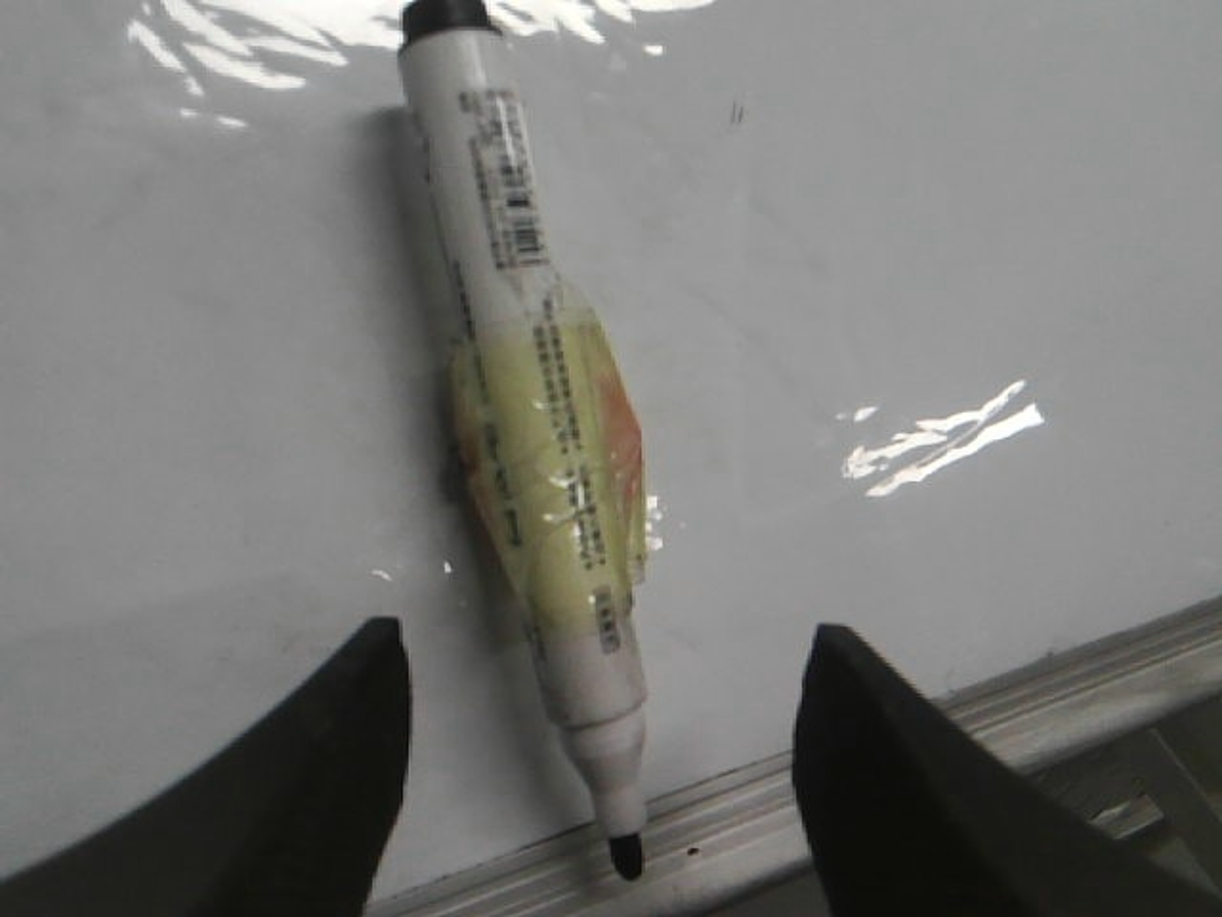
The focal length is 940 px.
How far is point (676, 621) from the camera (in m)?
0.169
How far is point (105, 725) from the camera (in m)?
0.138
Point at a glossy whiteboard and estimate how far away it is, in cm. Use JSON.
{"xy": [892, 247], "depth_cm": 18.7}
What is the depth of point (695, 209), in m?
0.172
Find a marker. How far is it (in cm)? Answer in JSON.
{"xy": [545, 421], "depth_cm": 13.4}
